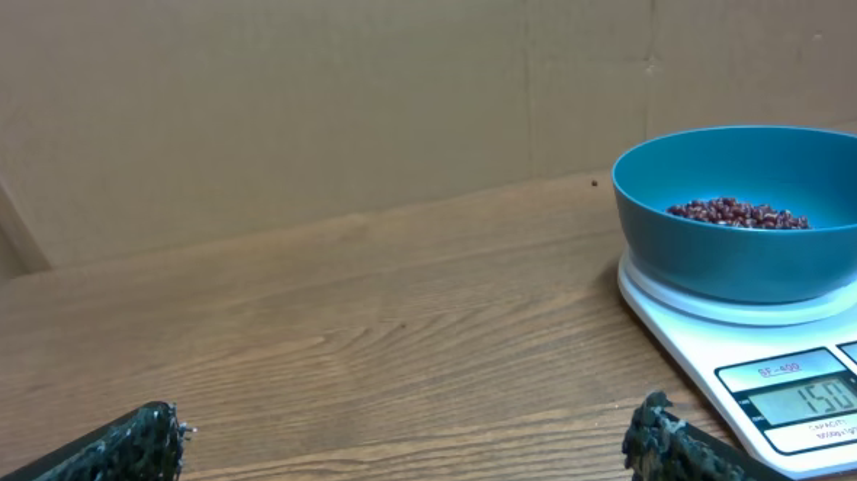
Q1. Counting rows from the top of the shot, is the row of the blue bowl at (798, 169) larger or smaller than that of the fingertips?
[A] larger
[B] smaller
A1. B

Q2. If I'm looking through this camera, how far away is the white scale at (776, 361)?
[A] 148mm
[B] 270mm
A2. B

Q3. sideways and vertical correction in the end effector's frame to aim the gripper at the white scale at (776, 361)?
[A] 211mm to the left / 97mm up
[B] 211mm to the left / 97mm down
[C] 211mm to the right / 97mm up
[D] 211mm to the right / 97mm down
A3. D

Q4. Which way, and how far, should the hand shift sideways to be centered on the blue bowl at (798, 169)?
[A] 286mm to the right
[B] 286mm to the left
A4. A

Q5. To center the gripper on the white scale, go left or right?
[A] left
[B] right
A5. B

